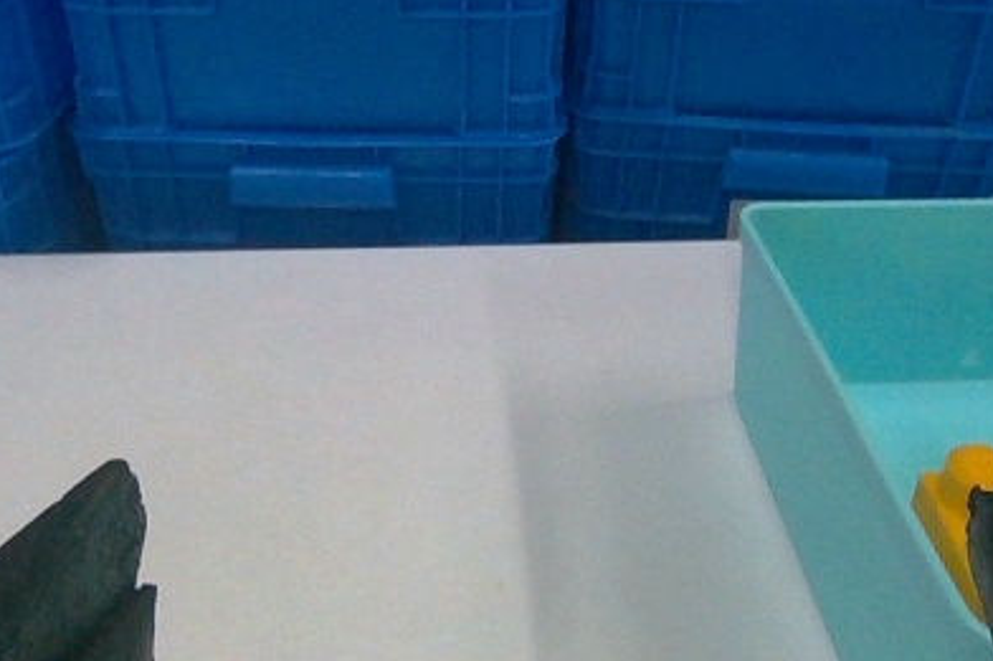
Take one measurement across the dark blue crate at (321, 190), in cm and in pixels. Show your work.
Physical size ≈ 29.2 cm
Endpoints: (94, 187), (549, 194)
Size in the image = √((549 − 94)² + (194 − 187)²) = 455 px
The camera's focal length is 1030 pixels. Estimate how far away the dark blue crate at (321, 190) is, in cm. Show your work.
Distance from the camera = focal length × physical size / size in the image = 1030 × 29.2 / 455 = 66.1 cm
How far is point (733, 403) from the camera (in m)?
0.491
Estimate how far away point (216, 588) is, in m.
0.395
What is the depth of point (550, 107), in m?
0.634
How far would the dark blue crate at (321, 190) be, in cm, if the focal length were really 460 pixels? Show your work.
Distance from the camera = focal length × physical size / size in the image = 460 × 29.2 / 455 = 29.5 cm
